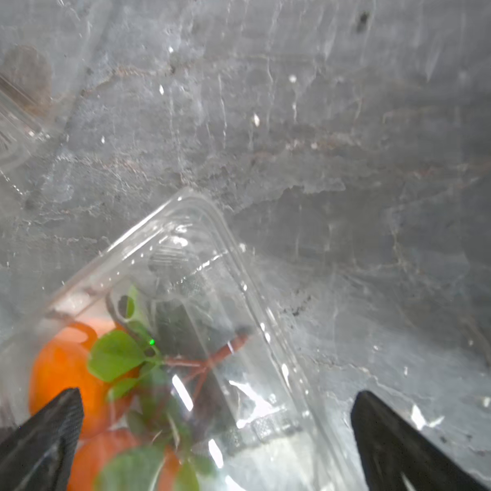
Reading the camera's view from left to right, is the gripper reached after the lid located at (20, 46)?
Yes.

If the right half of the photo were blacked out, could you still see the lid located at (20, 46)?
Yes.

